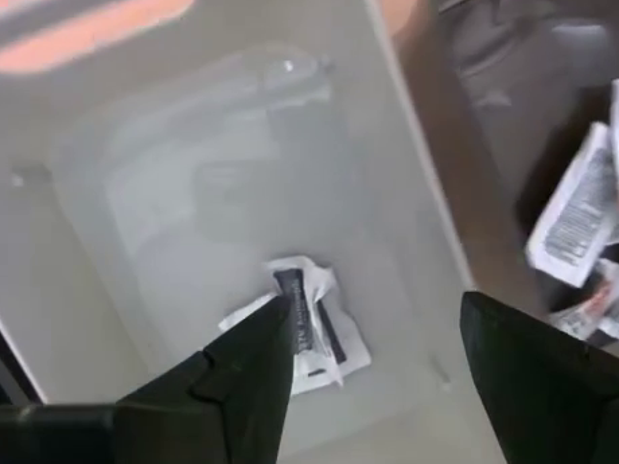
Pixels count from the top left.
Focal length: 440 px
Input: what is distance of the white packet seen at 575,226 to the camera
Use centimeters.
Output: 17.9
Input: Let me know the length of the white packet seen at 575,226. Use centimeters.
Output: 5.3
